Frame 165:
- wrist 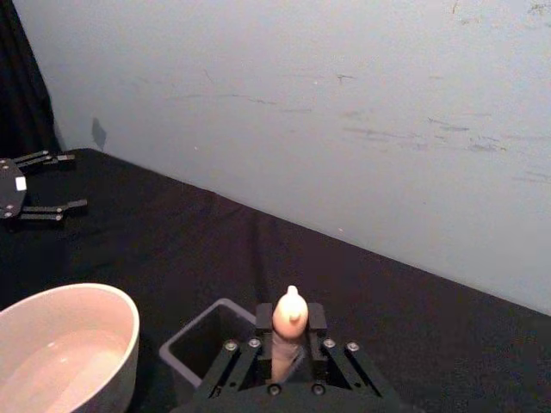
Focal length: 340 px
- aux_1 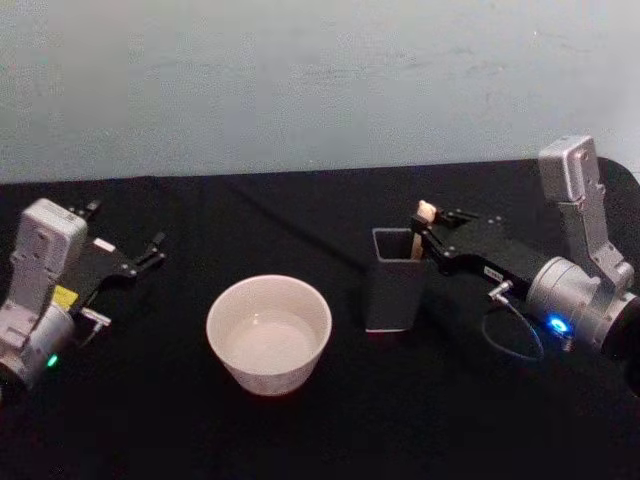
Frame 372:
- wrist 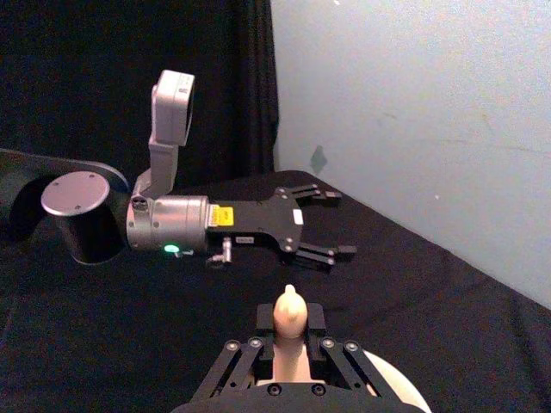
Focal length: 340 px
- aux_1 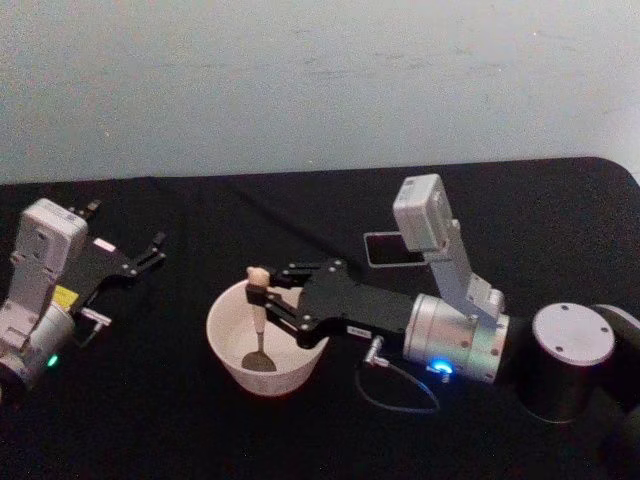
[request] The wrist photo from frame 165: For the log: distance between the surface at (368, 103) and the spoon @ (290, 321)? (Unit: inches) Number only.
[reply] 12.2
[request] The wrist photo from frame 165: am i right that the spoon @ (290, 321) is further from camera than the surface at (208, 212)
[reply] No
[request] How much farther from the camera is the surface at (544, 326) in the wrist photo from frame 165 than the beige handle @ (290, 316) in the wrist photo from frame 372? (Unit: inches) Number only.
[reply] 7.8
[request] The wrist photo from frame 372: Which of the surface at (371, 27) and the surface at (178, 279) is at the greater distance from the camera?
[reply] surface at (371, 27)
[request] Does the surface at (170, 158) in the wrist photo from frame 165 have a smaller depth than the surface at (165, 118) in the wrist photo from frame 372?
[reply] No
